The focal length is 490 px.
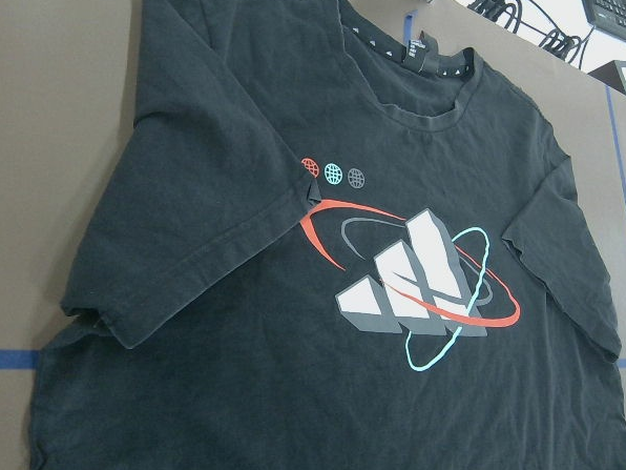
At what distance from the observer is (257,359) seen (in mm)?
330

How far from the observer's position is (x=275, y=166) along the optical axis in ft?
1.222

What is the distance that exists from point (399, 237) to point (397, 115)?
0.381 feet

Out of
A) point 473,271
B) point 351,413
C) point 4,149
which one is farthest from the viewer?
point 473,271

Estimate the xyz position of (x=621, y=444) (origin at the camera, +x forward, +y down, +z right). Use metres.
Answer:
(0.514, 0.222, 0.327)

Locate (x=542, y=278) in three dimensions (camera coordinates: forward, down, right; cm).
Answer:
(50.7, 4.5, 23.9)

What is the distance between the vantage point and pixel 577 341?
20.49 inches

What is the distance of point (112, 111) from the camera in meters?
0.320

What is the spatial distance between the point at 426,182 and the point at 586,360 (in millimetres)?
269

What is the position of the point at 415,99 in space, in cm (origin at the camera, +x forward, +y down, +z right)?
(47.2, -13.1, 9.9)

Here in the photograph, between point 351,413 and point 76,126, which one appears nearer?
point 76,126

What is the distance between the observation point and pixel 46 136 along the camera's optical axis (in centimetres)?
29.4

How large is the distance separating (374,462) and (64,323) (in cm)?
23.3

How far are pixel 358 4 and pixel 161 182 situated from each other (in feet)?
0.906

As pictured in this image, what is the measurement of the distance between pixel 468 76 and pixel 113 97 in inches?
14.58

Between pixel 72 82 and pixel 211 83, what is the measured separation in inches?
3.64

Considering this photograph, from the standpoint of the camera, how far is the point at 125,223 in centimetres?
29.1

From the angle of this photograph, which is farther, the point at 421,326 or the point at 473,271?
the point at 473,271

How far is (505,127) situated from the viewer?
54.4cm

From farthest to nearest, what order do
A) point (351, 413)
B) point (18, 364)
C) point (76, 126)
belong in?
point (351, 413)
point (76, 126)
point (18, 364)

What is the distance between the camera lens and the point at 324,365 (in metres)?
0.356

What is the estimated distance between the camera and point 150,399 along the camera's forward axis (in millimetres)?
289

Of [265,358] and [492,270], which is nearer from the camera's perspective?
[265,358]
